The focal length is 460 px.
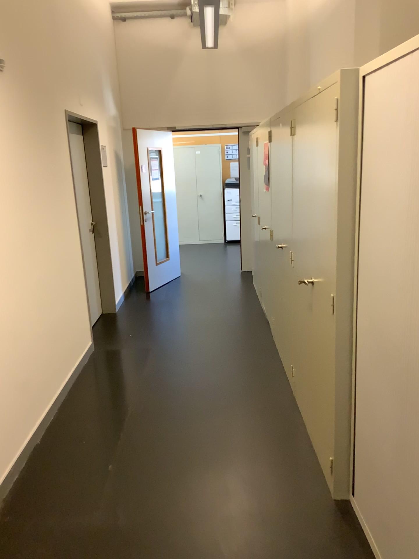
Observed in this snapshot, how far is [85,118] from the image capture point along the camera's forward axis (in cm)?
417

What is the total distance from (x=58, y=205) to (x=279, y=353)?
2015 mm

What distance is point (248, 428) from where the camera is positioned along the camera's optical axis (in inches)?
111

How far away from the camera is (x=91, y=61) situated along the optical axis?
4.52m

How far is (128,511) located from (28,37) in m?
2.77

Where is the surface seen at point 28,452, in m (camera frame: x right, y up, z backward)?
(-0.99, -0.98, -2.55)

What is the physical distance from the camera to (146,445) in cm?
270

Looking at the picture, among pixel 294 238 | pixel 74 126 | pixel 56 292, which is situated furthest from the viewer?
pixel 74 126

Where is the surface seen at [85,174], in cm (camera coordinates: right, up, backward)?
(-122, 97, -457)

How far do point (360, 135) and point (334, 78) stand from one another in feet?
1.11

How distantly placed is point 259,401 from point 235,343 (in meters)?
1.08

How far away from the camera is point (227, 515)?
83.9 inches

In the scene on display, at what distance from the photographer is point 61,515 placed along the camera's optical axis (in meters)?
2.18

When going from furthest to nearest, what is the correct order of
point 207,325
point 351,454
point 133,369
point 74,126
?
point 207,325 → point 74,126 → point 133,369 → point 351,454

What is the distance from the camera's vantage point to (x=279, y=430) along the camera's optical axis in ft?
9.12

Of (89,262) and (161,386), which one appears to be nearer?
(161,386)

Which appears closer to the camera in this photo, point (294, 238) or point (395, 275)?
point (395, 275)

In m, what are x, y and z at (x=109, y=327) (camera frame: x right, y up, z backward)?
(-0.99, -0.54, -4.62)

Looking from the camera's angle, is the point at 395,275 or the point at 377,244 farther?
the point at 377,244

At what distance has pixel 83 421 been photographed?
298 centimetres

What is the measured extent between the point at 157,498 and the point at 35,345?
3.78ft

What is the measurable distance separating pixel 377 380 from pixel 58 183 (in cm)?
257

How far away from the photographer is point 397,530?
157 centimetres
